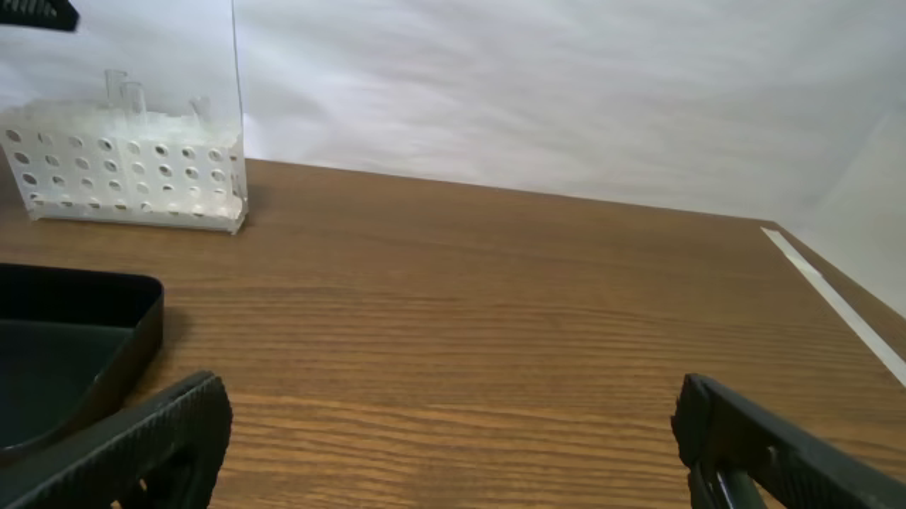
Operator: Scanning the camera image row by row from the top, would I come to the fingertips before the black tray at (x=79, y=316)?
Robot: no
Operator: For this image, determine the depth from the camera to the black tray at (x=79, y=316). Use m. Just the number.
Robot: 0.321
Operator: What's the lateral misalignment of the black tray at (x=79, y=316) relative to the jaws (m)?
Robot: left by 0.262
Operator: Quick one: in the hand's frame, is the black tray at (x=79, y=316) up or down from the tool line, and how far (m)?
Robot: down by 0.113
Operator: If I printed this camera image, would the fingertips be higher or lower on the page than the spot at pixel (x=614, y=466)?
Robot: higher
